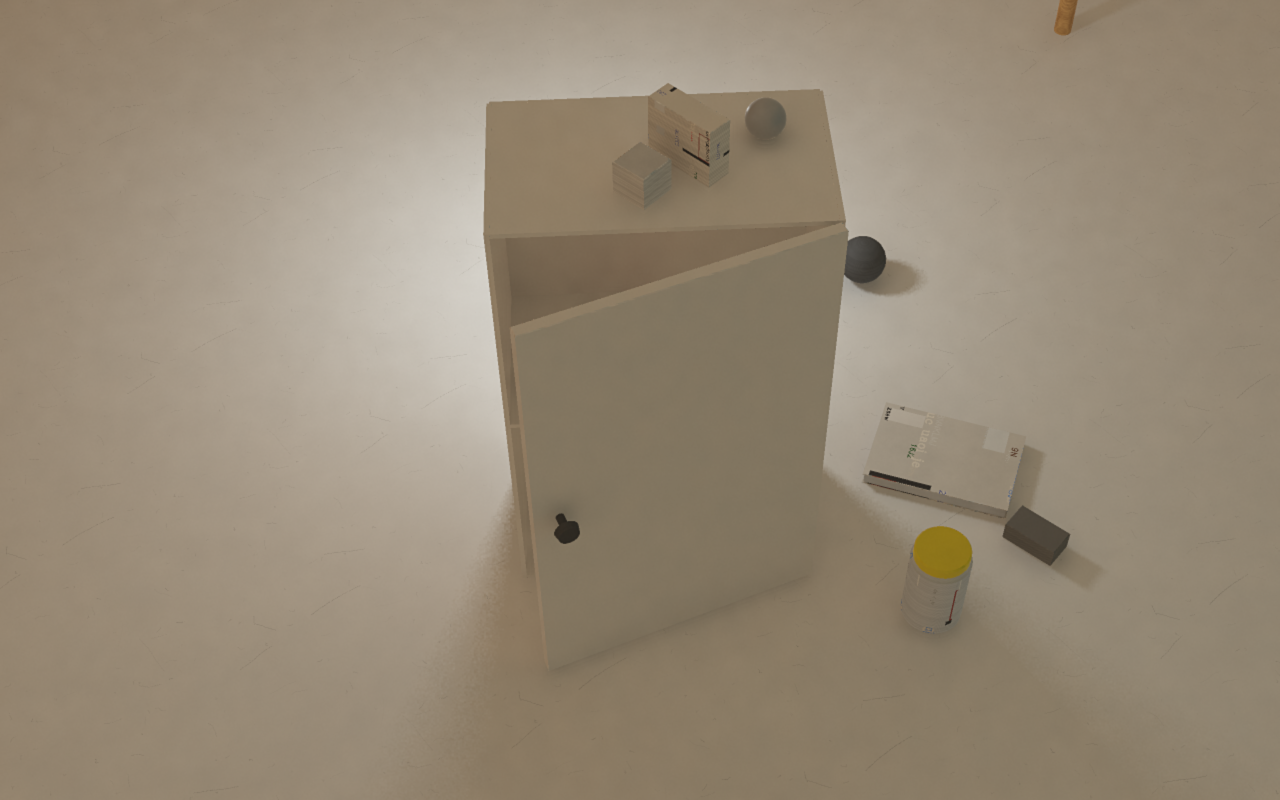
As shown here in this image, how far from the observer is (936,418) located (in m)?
2.230

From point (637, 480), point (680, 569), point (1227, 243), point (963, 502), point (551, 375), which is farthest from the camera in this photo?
point (1227, 243)

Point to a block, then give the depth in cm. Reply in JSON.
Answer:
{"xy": [1036, 535], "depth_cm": 209.2}

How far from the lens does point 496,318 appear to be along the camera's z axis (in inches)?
68.61

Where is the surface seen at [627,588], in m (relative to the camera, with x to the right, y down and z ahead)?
(-0.014, 0.216, 1.946)

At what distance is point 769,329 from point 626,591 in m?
0.403

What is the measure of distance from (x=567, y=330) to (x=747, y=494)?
40.9 centimetres

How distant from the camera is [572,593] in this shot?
1908mm

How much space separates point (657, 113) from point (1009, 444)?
30.39 inches

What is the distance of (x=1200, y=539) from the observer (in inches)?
83.44

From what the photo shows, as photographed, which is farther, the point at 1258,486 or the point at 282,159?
the point at 282,159

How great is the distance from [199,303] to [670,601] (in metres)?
0.860

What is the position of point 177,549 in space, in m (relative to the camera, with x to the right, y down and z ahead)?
(-0.579, 0.187, 2.131)

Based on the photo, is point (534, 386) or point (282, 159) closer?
point (534, 386)

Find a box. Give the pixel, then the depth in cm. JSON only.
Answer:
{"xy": [689, 134], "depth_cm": 166.4}

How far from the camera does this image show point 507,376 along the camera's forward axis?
185.8cm

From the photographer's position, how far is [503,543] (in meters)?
2.130

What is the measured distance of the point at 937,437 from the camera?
2.209 meters

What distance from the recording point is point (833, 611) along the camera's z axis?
2057 millimetres
